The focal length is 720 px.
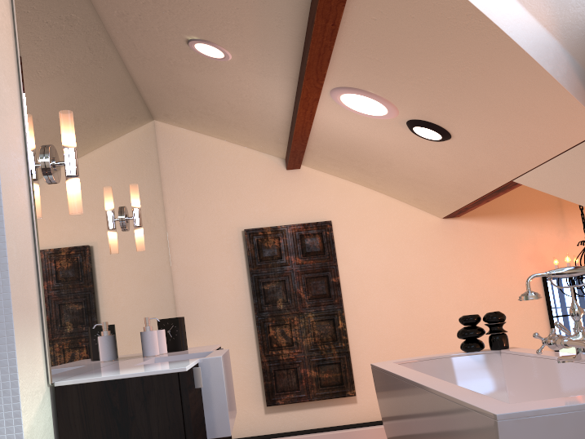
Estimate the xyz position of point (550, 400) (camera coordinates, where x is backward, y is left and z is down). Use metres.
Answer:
(-1.94, -0.70, 0.49)

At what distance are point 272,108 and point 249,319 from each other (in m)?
1.70

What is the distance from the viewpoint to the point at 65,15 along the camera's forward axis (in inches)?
112

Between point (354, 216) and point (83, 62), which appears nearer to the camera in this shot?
point (83, 62)

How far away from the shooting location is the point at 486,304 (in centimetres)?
533

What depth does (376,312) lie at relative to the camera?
5.28 meters

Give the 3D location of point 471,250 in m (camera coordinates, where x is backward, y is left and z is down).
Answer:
(-5.38, -1.34, 0.24)

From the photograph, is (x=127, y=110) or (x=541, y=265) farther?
(x=541, y=265)

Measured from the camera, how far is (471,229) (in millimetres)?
5409

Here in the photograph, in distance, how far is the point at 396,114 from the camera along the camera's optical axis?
365 centimetres

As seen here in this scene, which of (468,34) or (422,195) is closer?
(468,34)

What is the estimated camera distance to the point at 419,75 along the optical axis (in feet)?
10.2

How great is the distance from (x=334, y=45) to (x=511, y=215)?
286 cm

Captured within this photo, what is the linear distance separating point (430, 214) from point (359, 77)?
226 cm

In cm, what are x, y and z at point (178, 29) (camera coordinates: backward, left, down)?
(-350, 54, -90)

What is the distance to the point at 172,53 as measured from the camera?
12.7 ft

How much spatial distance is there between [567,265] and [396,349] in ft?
4.39

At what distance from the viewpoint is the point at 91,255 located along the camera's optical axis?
269 centimetres

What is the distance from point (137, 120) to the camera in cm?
449

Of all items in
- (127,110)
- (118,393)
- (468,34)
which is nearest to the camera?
(118,393)

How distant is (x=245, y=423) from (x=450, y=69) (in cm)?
318

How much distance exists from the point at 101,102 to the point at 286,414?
9.15ft

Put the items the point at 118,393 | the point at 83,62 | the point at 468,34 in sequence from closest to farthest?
the point at 118,393
the point at 468,34
the point at 83,62
